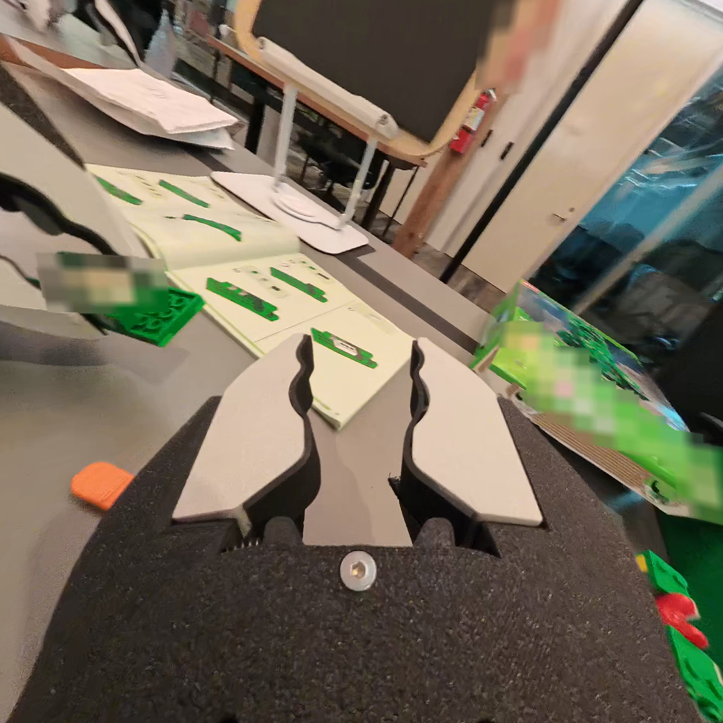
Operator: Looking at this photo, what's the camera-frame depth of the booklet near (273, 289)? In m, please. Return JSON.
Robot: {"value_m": 0.30}
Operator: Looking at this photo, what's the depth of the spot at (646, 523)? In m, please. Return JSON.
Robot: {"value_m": 0.30}
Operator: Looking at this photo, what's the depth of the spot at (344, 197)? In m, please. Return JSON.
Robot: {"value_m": 3.44}
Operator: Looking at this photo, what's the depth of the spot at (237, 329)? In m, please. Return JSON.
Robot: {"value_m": 0.24}
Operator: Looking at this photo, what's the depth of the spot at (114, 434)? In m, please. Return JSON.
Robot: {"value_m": 0.15}
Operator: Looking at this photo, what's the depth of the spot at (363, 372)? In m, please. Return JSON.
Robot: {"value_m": 0.27}
